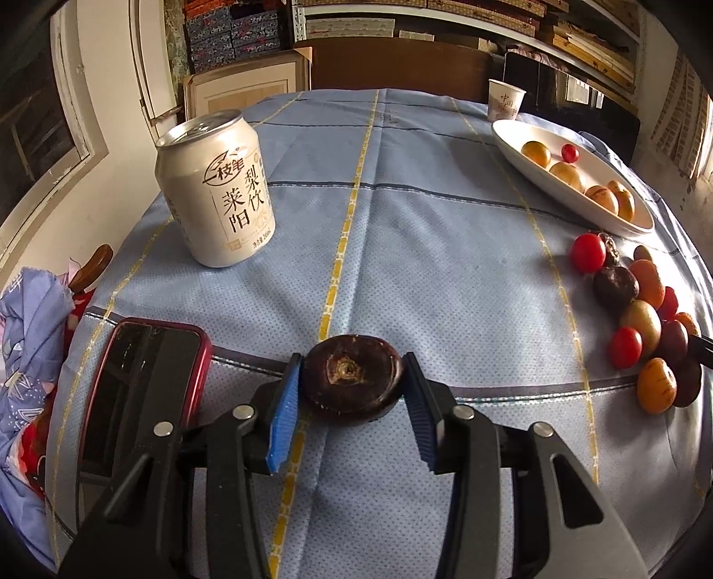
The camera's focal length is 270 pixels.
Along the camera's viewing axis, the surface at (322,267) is 16.7 cm out.
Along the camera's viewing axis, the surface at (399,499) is 8.9 cm out.
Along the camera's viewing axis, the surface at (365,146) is 27.3 cm out.
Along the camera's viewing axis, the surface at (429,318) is 14.4 cm out.
